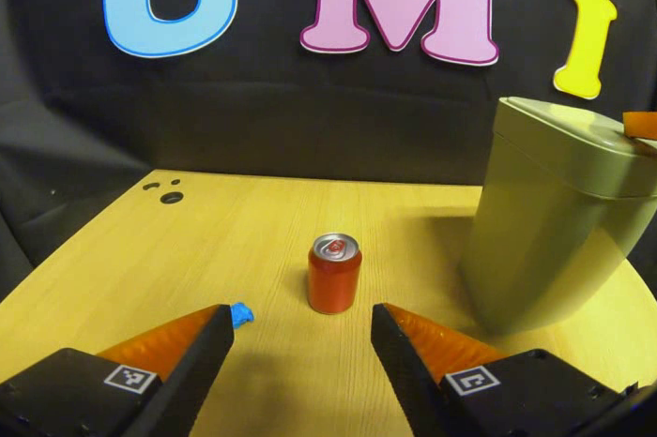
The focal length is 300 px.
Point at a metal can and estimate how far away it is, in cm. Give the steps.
Pixel: (334, 274)
Endpoints: (309, 272), (359, 274)
Size in pixels = √((359 − 309)² + (274 − 272)²) = 50 px
Actual size ≈ 5.6 cm
Distance from the camera = focal length × actual size ÷ size in pixels = 300 × 5.6 ÷ 50 = 33.6 cm
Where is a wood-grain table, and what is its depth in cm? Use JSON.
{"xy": [224, 245], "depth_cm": 48.5}
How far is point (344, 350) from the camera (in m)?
0.300
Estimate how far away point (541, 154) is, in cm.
20.7
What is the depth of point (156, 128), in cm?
62.0
